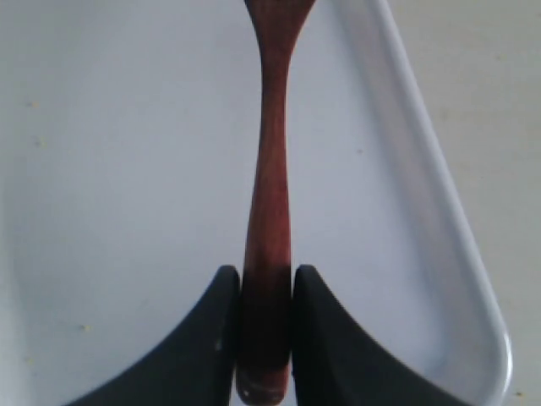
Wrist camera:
**Question:** Please tell me whether the spot at (435, 48) or the spot at (339, 231) is farther from the camera.
A) the spot at (435, 48) B) the spot at (339, 231)
**Answer:** A

**Question:** How far does the camera sit from the spot at (439, 315)?
A) 18 centimeters B) 10 centimeters
**Answer:** A

**Question:** How far does the spot at (321, 216) lie from the point of view of this shot?
A) 18 centimeters B) 37 centimeters C) 74 centimeters D) 9 centimeters
**Answer:** A

**Question:** I need the actual distance from the spot at (465, 353) to the spot at (304, 260), not the on-screen one.
A) 5 centimeters B) 12 centimeters C) 8 centimeters D) 3 centimeters
**Answer:** C

**Question:** please estimate depth for the spot at (334, 258)
A) 26 centimeters B) 18 centimeters
**Answer:** B

**Question:** Give the 3D distance separating the spot at (321, 216) and the spot at (435, 48).
A) 5 centimeters B) 11 centimeters C) 23 centimeters D) 46 centimeters
**Answer:** B

**Question:** Give me the direct distance from the spot at (439, 315) to the spot at (339, 231).
A) 6 centimeters B) 3 centimeters C) 2 centimeters
**Answer:** A

